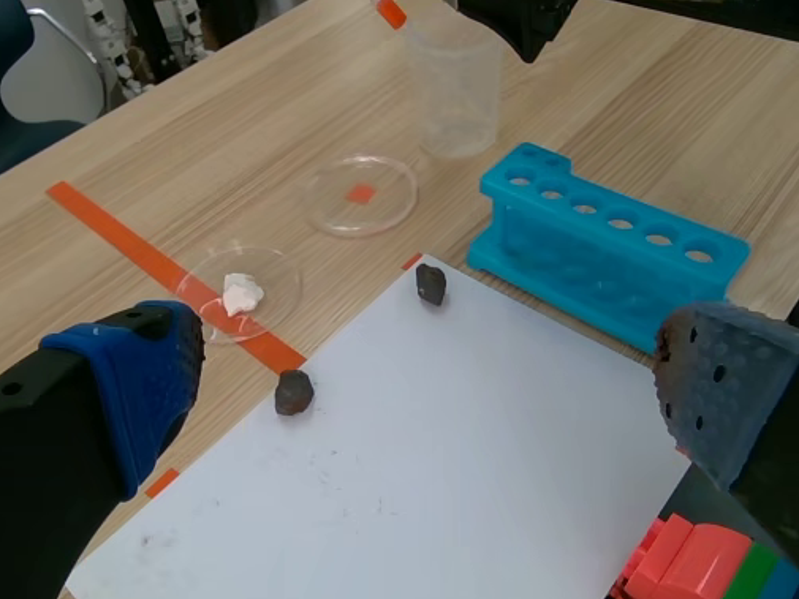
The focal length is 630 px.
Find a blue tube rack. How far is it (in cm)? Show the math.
Pixel: (602, 255)
Edge pixels: (569, 312), (624, 197)
Span in the image = √((624 - 569)² + (312 - 197)²) = 127 px
Physical span ≈ 7.4 cm
Depth = focal length × physical span / span in the image = 630 × 7.4 / 127 = 36.7 cm
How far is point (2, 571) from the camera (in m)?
0.07
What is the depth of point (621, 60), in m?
0.58
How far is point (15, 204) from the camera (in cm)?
54.0
